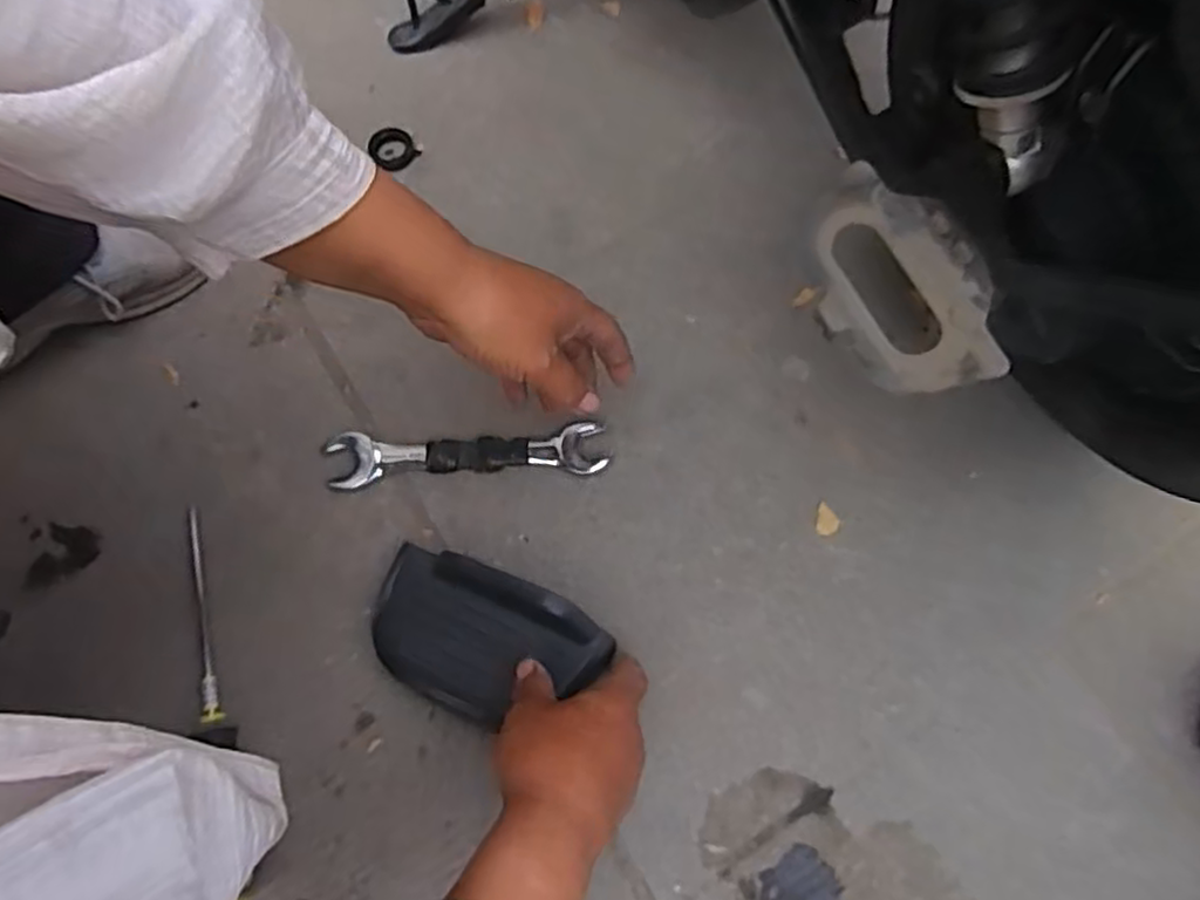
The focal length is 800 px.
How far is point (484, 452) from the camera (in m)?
0.570
